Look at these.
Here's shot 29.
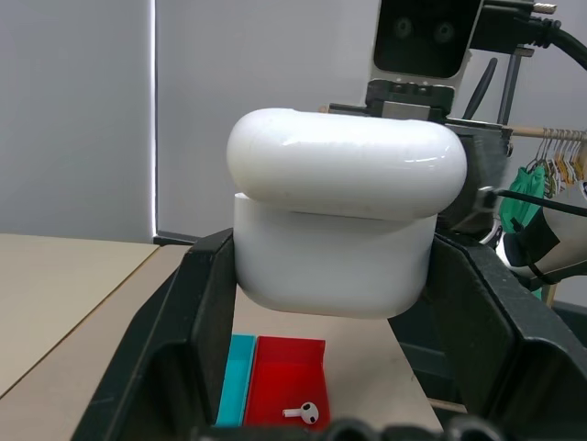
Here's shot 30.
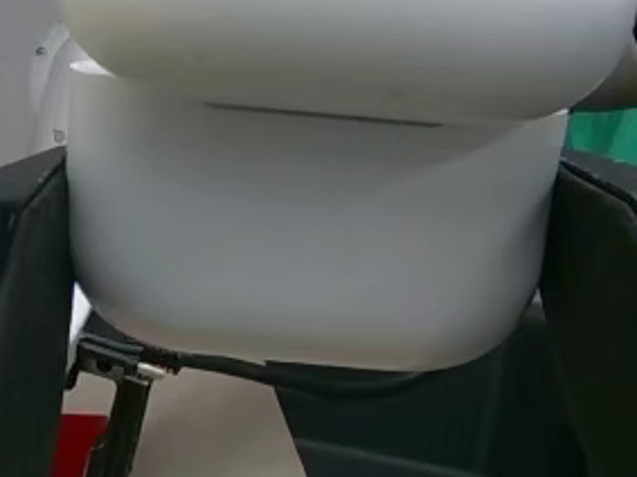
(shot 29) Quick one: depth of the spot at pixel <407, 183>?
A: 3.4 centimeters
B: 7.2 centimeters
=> B: 7.2 centimeters
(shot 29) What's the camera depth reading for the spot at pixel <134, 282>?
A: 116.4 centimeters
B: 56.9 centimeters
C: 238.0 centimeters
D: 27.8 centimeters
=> B: 56.9 centimeters
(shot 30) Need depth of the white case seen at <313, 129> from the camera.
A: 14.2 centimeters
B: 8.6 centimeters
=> B: 8.6 centimeters
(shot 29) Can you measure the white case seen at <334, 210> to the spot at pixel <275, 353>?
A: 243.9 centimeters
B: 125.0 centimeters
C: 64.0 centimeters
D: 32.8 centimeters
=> D: 32.8 centimeters
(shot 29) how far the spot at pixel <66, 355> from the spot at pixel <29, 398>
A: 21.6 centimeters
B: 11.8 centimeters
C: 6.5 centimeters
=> C: 6.5 centimeters
